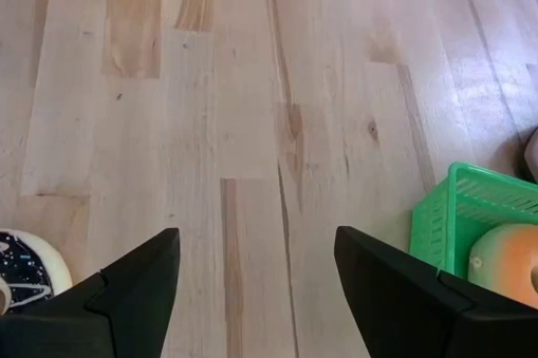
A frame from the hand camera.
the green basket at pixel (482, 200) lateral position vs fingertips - right 0.162 m
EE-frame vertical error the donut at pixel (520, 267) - down 0.075 m
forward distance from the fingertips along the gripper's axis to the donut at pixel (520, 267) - 0.099 m
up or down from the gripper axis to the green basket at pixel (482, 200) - down
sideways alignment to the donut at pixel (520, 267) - right 0.181 m
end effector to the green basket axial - 0.123 m
